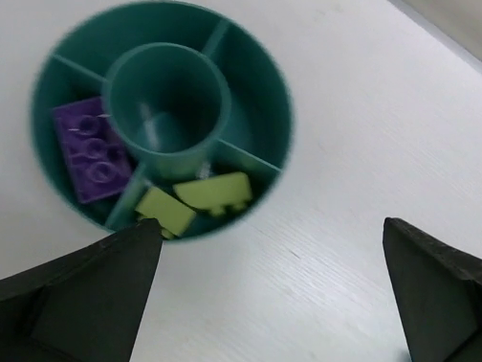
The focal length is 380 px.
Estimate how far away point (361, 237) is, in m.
0.332
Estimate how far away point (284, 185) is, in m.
0.324
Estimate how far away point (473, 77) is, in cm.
39.5
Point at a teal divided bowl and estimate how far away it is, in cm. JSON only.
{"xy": [195, 93], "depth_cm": 24.1}
